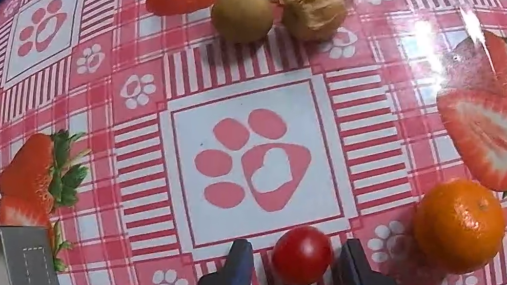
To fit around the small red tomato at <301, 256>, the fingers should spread 23 mm.
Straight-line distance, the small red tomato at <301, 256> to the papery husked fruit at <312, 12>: 103 mm.
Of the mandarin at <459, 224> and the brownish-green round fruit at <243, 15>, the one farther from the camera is the brownish-green round fruit.
